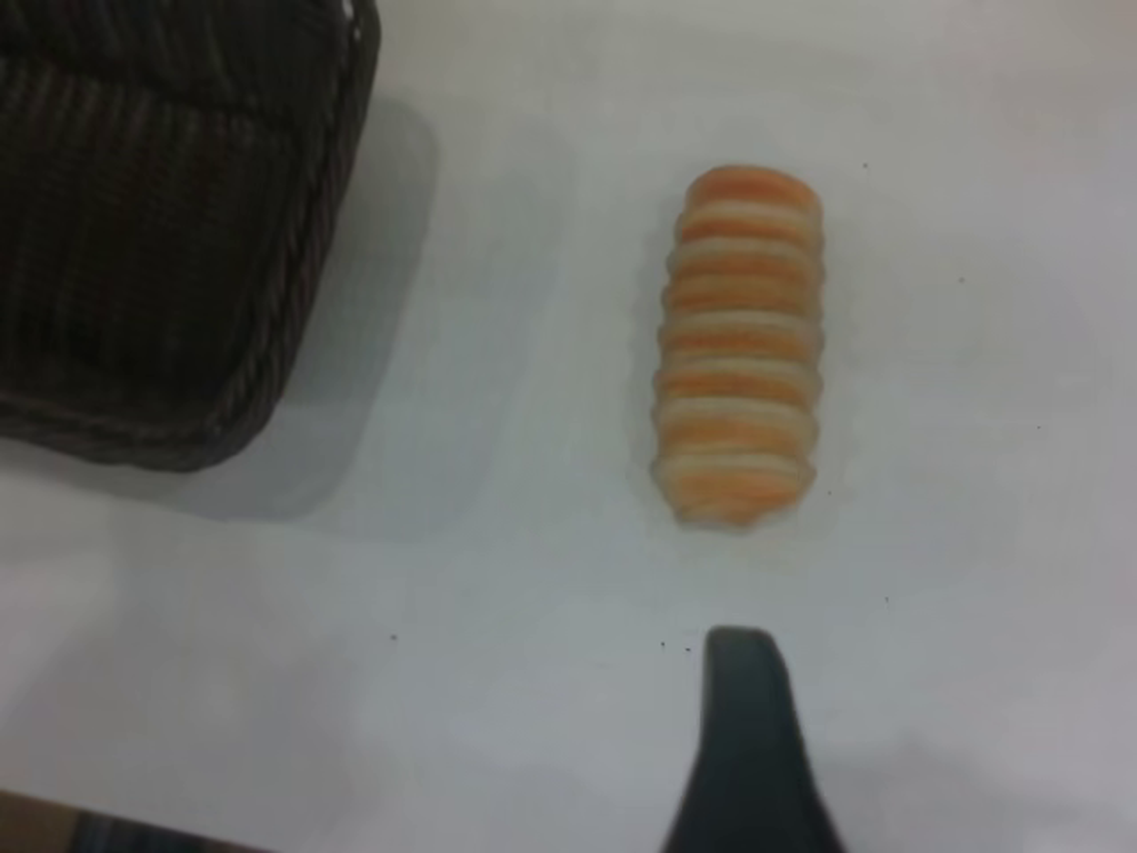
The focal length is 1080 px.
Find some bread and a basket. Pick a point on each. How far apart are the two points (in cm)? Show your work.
Bread: at (741, 342), depth ≈ 40.4 cm
Basket: at (169, 231), depth ≈ 47.8 cm
Offset in the image plane ≈ 24.5 cm
Depth offset = 47.8 − 40.4 = 7.4 cm
Total distance = √(offset in the image plane² + depth offset²) = √(24.5² + 7.4²) = 25.6 cm
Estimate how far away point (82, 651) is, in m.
0.435
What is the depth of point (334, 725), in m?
0.417
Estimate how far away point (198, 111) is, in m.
0.481
